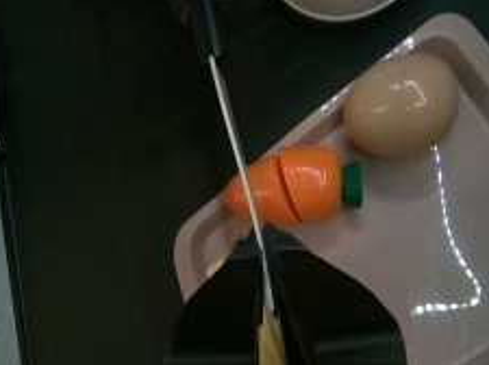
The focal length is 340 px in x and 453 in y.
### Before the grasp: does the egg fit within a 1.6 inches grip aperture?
No

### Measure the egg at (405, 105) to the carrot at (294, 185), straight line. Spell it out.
Three inches

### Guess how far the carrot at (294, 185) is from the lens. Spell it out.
Nine inches

